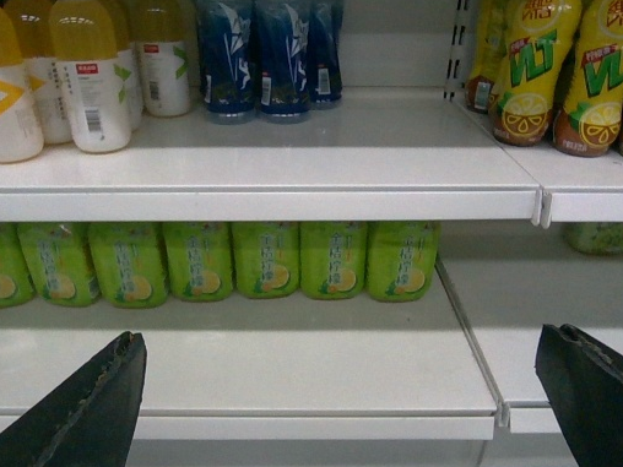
Prompt: what is distance of the surface at <396, 258> to the camera
I need it in centimetres. Digits only.
Response: 70.9

Prompt: what depth is the surface at <458, 104> at
I need it in centimetres. Digits only.
Response: 77.0

Prompt: What distance separates the surface at <491, 202> from the camera, in centimetres? Digits only.
Response: 50.2

Prompt: Can you tell how far the surface at <158, 294> is from the camera, in centimetres? Digits only.
Response: 72.0

Prompt: What's the range from the camera to the surface at <513, 327>, in centimetres? Digits only.
Response: 70.8

Prompt: As seen in the photo, which lies farther from the camera: the surface at <60, 346> or the surface at <438, 288>?
Response: surface at <438, 288>

